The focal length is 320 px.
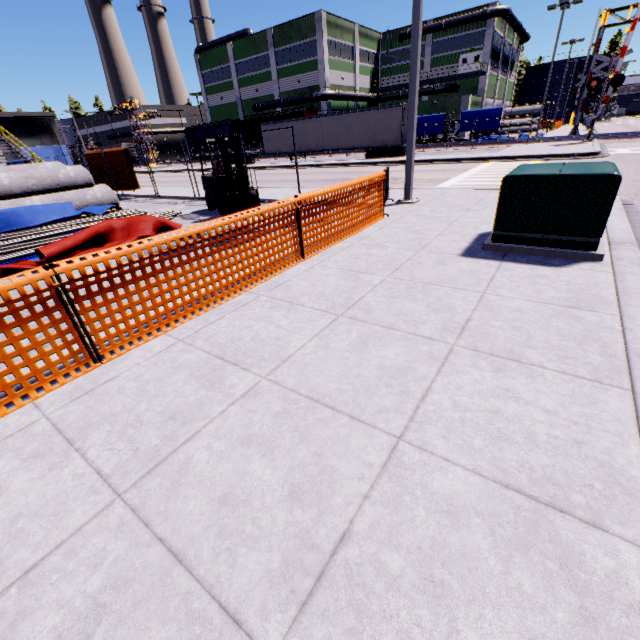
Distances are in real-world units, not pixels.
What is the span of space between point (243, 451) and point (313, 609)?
97cm

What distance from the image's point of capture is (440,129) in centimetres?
3609

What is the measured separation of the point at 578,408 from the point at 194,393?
9.48 feet

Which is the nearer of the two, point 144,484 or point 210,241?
point 144,484

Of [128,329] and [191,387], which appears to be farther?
[128,329]

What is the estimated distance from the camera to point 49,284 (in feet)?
8.79

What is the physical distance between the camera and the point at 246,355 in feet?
10.2

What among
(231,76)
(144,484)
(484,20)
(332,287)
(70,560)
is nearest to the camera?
(70,560)

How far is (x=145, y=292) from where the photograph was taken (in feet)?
16.9

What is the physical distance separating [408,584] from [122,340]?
128 inches

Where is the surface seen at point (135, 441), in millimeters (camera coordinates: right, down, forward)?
(-1320, 869, 2289)

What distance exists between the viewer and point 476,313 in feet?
11.3

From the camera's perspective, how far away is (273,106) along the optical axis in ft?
150

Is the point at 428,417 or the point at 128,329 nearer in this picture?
the point at 428,417

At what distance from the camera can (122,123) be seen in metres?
70.4

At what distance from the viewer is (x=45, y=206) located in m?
10.1

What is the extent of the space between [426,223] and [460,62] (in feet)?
178

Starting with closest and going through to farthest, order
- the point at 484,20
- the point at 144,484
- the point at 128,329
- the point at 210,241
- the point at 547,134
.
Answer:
the point at 144,484, the point at 128,329, the point at 210,241, the point at 547,134, the point at 484,20

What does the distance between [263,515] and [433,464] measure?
104cm

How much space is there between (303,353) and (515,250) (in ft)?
12.7

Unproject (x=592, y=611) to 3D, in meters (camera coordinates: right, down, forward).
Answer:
(1.12, 1.20, 1.31)

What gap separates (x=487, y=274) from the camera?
431cm

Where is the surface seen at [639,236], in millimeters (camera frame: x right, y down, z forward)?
(5659, -1479, 5668)
